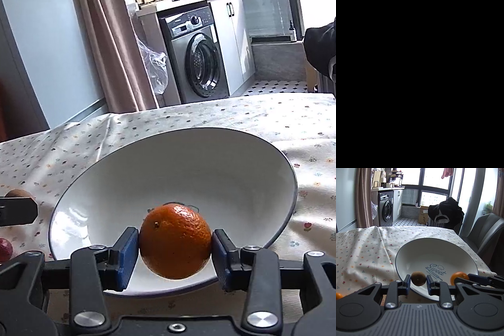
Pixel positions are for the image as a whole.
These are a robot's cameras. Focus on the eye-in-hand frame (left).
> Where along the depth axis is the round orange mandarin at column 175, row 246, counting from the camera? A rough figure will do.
Around 13cm
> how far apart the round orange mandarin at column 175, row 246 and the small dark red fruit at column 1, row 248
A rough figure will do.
Around 22cm
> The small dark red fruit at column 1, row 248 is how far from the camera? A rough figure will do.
Around 26cm
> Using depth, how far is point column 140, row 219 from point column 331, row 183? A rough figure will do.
Around 18cm
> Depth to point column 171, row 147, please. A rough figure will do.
Around 31cm
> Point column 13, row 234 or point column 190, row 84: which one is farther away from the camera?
Point column 190, row 84
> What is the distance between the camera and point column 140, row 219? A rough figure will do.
Around 26cm
